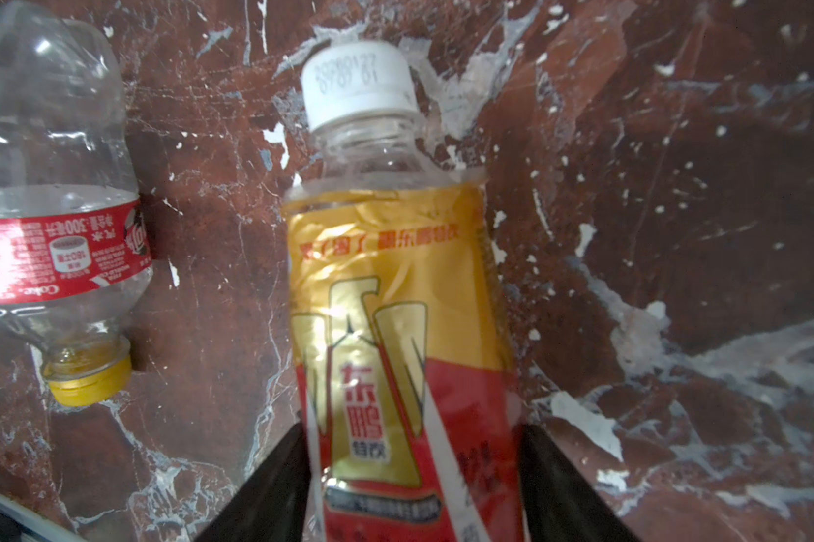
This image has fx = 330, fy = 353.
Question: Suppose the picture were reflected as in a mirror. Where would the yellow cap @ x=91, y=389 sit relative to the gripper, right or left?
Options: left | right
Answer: right

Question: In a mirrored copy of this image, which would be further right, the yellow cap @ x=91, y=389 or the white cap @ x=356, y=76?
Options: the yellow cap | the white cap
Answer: the yellow cap

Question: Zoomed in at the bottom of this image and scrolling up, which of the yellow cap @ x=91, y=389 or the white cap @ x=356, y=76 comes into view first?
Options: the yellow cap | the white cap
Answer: the yellow cap

